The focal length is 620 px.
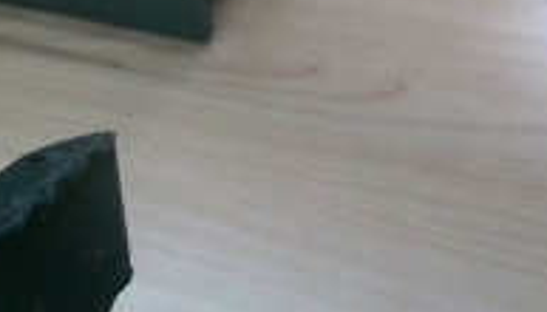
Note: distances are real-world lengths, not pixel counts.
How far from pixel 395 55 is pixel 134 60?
0.333 feet

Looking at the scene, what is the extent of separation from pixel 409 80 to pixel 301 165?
5.3 centimetres

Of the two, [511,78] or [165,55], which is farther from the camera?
[165,55]

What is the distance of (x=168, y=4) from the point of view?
238mm

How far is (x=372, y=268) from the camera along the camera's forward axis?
0.182m

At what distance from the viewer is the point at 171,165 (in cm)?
21.7

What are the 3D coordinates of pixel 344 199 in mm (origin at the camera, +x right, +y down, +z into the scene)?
(23, 14, 197)

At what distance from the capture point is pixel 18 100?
246 millimetres

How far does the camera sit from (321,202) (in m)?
0.198

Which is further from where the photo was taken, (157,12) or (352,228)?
(157,12)

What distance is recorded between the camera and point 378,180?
199 millimetres

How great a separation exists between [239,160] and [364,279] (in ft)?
0.200

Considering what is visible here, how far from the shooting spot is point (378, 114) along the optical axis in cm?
21.5

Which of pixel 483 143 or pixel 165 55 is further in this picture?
pixel 165 55

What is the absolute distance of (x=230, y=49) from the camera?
24.6 cm

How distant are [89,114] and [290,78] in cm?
7.4

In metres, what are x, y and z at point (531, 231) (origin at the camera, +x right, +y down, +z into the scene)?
(0.078, 0.023, 0.180)

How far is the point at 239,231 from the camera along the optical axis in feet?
0.649

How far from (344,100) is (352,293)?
0.073 m

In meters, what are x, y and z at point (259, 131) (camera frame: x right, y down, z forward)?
(-0.004, -0.009, 0.220)

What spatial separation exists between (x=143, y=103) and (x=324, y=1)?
0.276 ft

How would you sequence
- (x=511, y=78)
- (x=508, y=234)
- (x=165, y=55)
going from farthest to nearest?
(x=165, y=55) → (x=511, y=78) → (x=508, y=234)

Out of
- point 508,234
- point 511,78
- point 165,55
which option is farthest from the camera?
point 165,55
